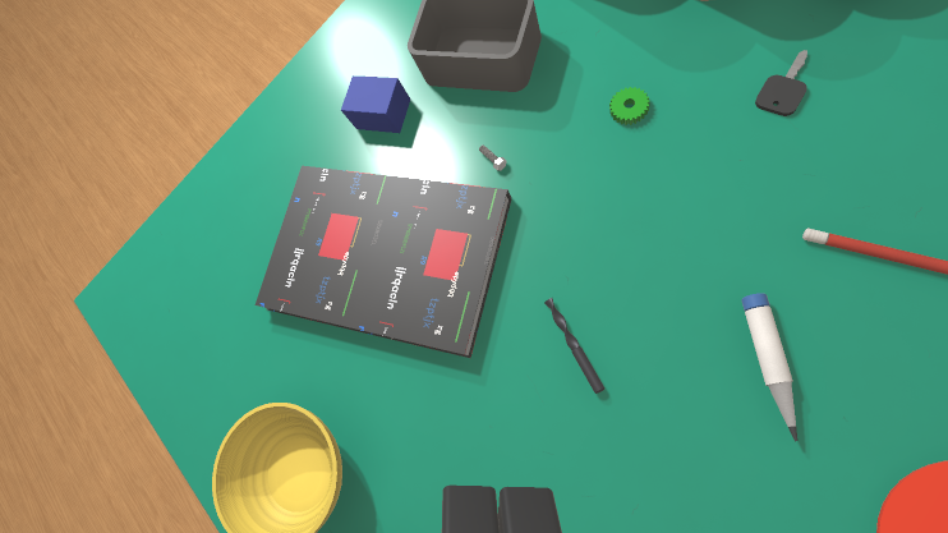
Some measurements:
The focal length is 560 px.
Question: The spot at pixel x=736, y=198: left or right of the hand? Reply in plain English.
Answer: To bring the tool in line with the spot at pixel x=736, y=198, nudge it right.

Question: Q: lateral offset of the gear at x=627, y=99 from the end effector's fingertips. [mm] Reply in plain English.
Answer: The off-center distance of the gear at x=627, y=99 from the gripper centerline is 122 millimetres right.

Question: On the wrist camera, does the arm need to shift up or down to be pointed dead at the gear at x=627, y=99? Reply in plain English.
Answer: To face the gear at x=627, y=99 head-on, the arm should shift in its camera frame up.

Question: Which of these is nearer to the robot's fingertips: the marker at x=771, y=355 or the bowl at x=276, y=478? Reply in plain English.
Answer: Relative to the fingertips, the closer of the marker at x=771, y=355 and the bowl at x=276, y=478 is the marker.

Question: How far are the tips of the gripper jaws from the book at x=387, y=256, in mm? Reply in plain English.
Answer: The Euclidean distance from the gripper fingertips to the book at x=387, y=256 is 343 millimetres.

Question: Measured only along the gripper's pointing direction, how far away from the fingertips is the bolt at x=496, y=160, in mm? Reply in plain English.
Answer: Along where the gripper points, the separation between its tips and the bolt at x=496, y=160 is 364 millimetres.

